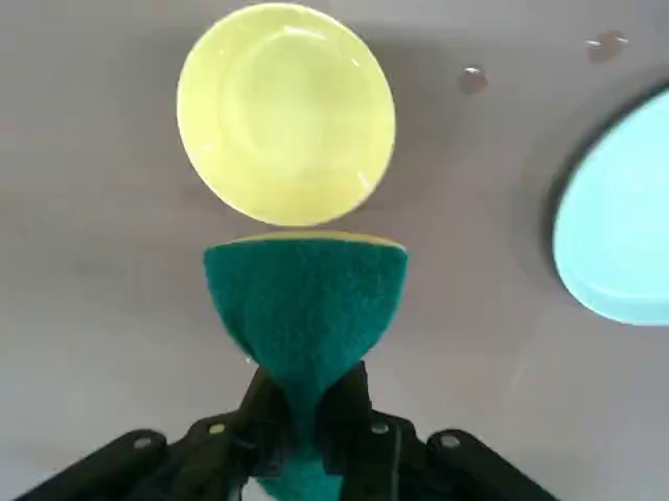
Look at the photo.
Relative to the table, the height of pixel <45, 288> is zero centimetres.
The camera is twenty-seven centimetres above the table.
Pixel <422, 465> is twenty-one centimetres above the table.
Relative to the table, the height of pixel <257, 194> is three centimetres.
